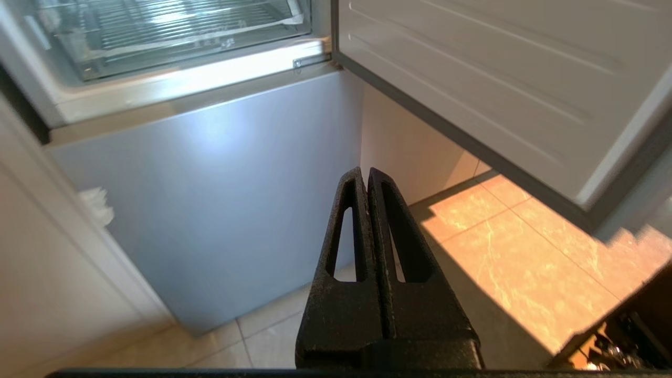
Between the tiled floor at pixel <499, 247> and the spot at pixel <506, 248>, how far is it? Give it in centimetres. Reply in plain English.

Close to 2.9 centimeters.

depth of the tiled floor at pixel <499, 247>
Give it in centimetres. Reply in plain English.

Its depth is about 133.6 centimeters.

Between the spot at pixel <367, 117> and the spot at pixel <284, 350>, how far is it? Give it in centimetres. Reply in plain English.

Around 75.1 centimeters.

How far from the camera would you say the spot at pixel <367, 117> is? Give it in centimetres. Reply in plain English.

The depth is 88.7 centimeters.

